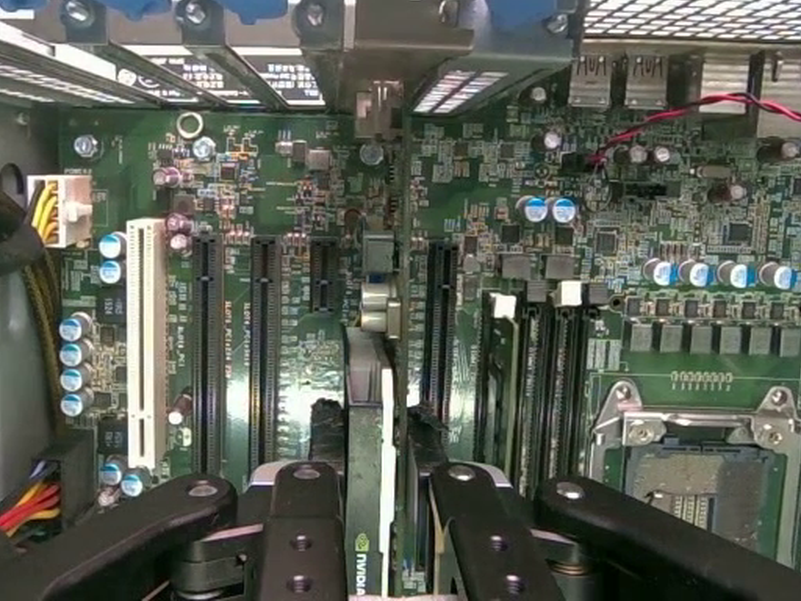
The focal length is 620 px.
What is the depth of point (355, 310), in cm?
21.8
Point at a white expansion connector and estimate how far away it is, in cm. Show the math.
Pixel: (144, 233)
Endpoints: (146, 219), (146, 467)
Span in pixels = 467 - 219 = 248 px
Real span: about 8.5 cm
Depth = focal length * real span / span in pixels = 620 * 8.5 / 248 = 21.2 cm
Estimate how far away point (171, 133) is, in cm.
21.4
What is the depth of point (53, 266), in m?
0.22
